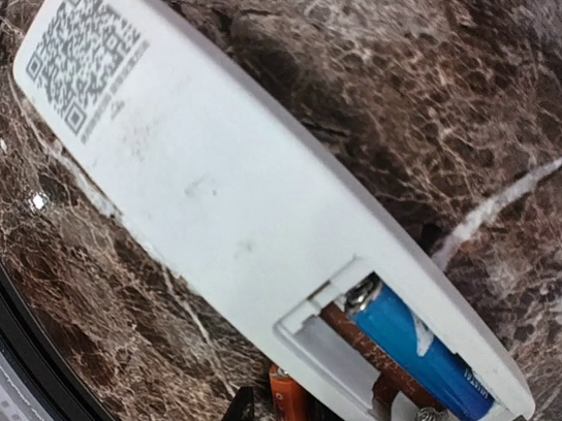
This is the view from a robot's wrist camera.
Prompt: Of the spot at pixel x=154, y=297 and the spot at pixel x=430, y=263, which has the smaller depth?
(A) the spot at pixel x=430, y=263
(B) the spot at pixel x=154, y=297
Response: A

Prompt: Which is closer: the spot at pixel x=18, y=224, the spot at pixel x=260, y=30?
(A) the spot at pixel x=18, y=224
(B) the spot at pixel x=260, y=30
Response: B

Prompt: Need depth of the spot at pixel x=2, y=209 from the camera.
(A) 0.029 m
(B) 0.015 m
(C) 0.056 m
(D) 0.107 m
Response: D

Prompt: Work out how far the spot at pixel x=18, y=224 is from the spot at pixel x=154, y=297.
(A) 0.383 m
(B) 0.117 m
(C) 0.065 m
(D) 0.211 m
Response: C

Prompt: Could you estimate how far the spot at pixel x=365, y=330 is from the camera?
(A) 0.035 m
(B) 0.062 m
Response: B

Prompt: Camera-to-spot at pixel x=368, y=279 range?
(A) 0.043 m
(B) 0.061 m
Response: B

